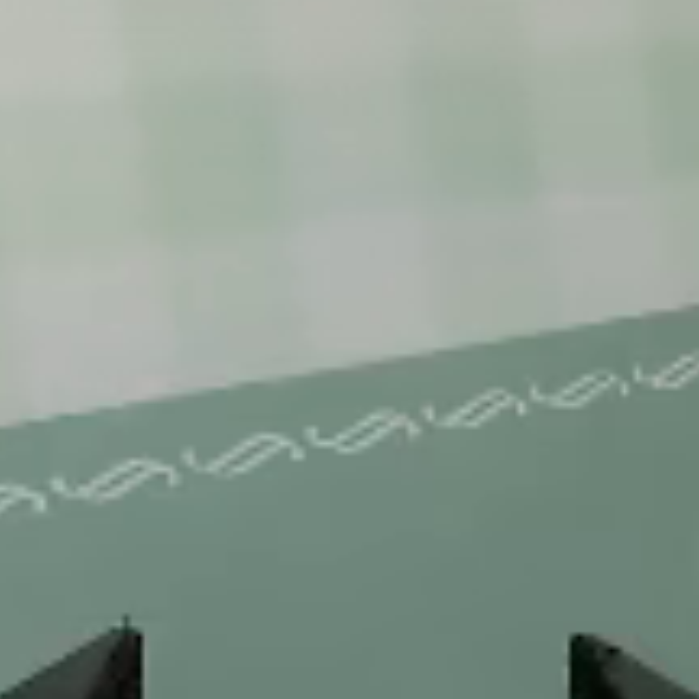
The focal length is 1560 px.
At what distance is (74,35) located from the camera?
39.2 centimetres

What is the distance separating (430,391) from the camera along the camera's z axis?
0.43m

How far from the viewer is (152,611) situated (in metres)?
0.39

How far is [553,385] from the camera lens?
442 millimetres

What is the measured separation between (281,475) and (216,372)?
0.106 feet

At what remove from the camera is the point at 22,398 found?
0.38 m

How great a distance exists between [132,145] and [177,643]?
0.13 metres

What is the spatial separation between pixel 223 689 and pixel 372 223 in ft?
0.43

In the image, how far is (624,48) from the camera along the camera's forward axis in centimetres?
45.6

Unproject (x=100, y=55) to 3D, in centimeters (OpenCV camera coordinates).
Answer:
(-6.2, -7.3, 39.4)

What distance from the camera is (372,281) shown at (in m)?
0.42

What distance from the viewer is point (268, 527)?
0.41 meters

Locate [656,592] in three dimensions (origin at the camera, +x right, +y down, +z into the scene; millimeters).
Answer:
(90, 71, 452)

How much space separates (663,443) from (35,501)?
0.607ft

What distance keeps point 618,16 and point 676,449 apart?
127 mm

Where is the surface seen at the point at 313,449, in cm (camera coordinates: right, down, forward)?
(-0.9, 2.7, 41.2)

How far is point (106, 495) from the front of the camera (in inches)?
15.34

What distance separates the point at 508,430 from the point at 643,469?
0.05m
